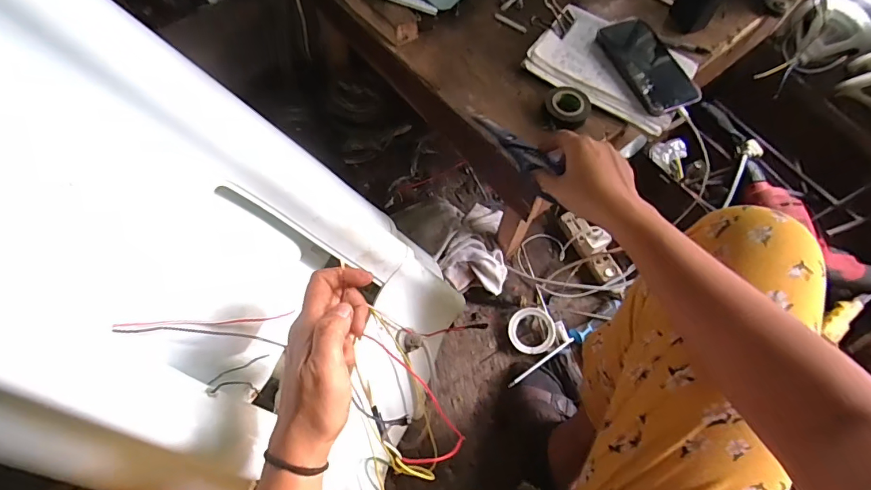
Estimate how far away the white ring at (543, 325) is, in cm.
80.5
